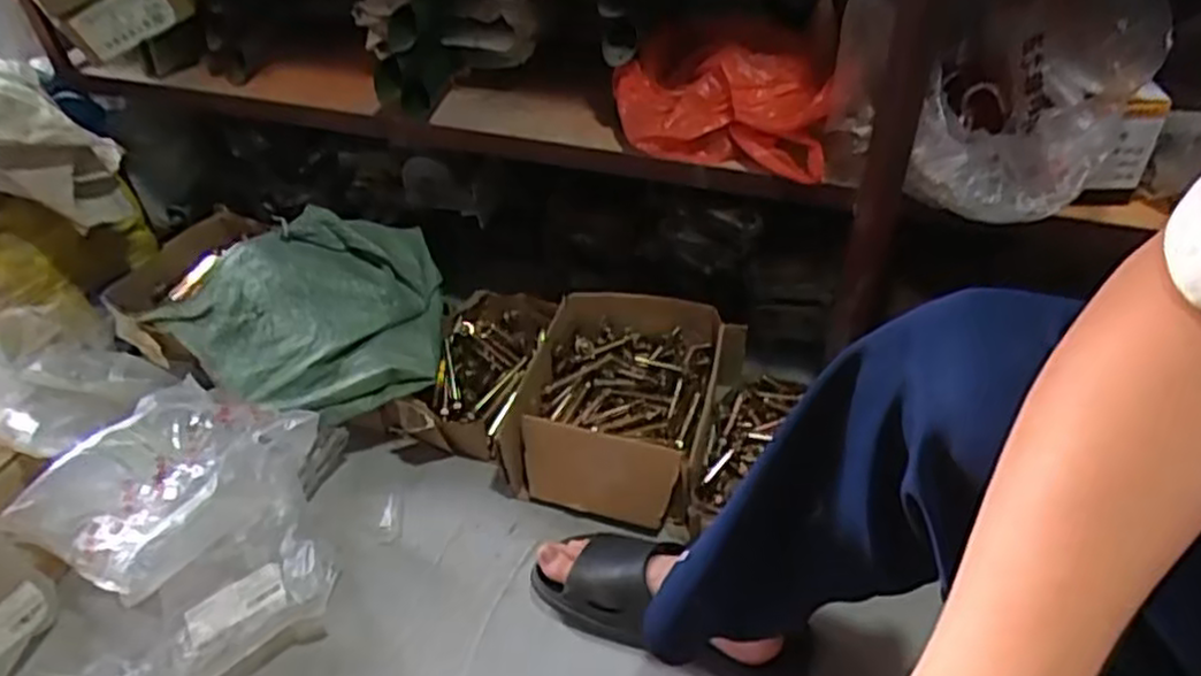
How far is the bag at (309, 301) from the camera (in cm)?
96.5
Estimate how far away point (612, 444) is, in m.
0.93
